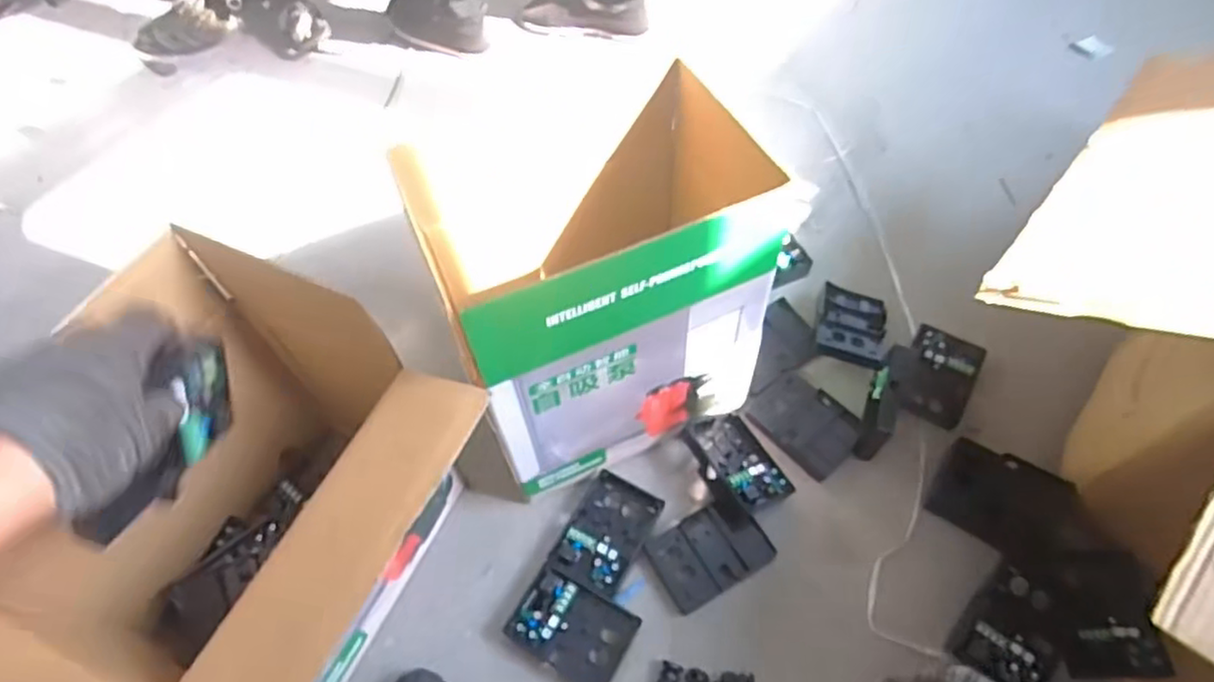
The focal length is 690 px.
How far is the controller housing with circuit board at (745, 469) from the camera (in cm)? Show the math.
Edge pixels: (697, 420), (765, 507)
True size ≈ 13.0 cm
Size in the image = √((765 − 697)² + (507 − 420)²) = 110 px
Distance from the camera = focal length × true size / size in the image = 690 × 13.0 / 110 = 81.5 cm
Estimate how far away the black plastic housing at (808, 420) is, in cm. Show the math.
Edge pixels: (768, 385), (848, 457)
True size ≈ 13.2 cm
Size in the image = √((848 − 768)² + (457 − 385)²) = 108 px
Distance from the camera = focal length × true size / size in the image = 690 × 13.2 / 108 = 84.3 cm
